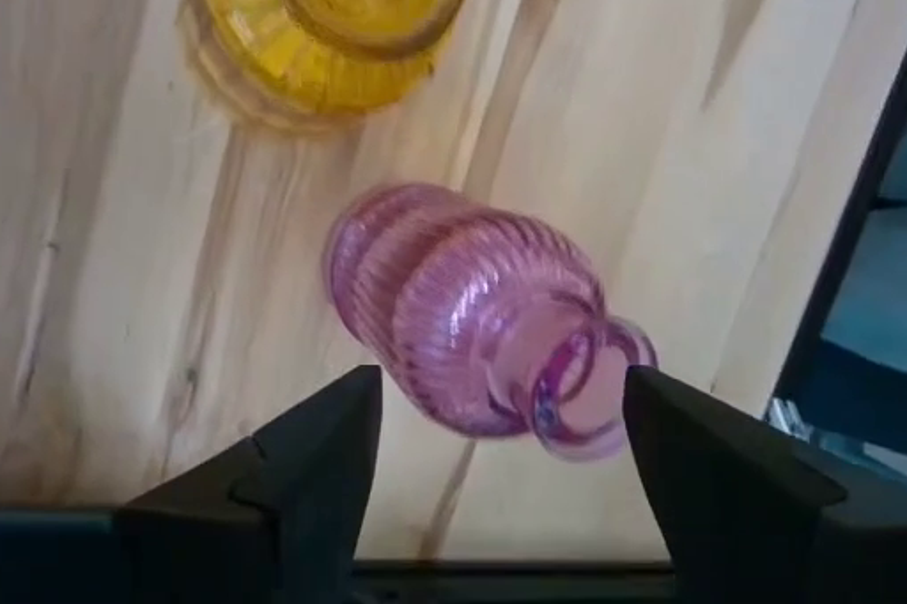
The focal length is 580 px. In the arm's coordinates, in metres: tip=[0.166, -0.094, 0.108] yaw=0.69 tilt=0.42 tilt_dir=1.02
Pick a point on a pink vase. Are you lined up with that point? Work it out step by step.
Pink vase: at (482, 330)
Where the gripper would land: (468, 359)
Error right in the picture ≈ 0.004 m
Error up in the picture ≈ 0.006 m
Picture right, in the arm's axes = (cos(yaw), sin(yaw)) = (cos(0.69), sin(0.69)) = (0.771, 0.637)
Picture up, in the arm's axes = (-sin(yaw), cos(yaw)) = (-0.637, 0.771)
Move = error right · picture right + error up · picture up = 0.004 · (0.771, 0.637) + 0.006 · (-0.637, 0.771) = (-0.001, 0.007) m
Target = tip + move = (0.166, -0.094) + (-0.001, 0.007) = (0.165, -0.087) m
Length of the move = √((-0.001)² + 0.007²) = 0.007 m
Lined up (within 0.02 m)? 0.007 < 0.02, so yes
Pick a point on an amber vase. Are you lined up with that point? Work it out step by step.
Amber vase: at (328, 32)
Where the gripper would land: (468, 359)
Error right in the picture ≈ -0.029 m
Error up in the picture ≈ 0.064 m
Picture right, in the arm's axes = (cos(yaw), sin(yaw)) = (cos(0.69), sin(0.69)) = (0.771, 0.637)
Picture up, in the arm's axes = (-sin(yaw), cos(yaw)) = (-0.637, 0.771)
Move = error right · picture right + error up · picture up = -0.029 · (0.771, 0.637) + 0.064 · (-0.637, 0.771) = (-0.063, 0.031) m
Target = tip + move = (0.166, -0.094) + (-0.063, 0.031) = (0.103, -0.063) m
Length of the move = √((-0.063)² + 0.031²) = 0.070 m
Lined up (within 0.02 m)? 0.070 ≥ 0.02, so no
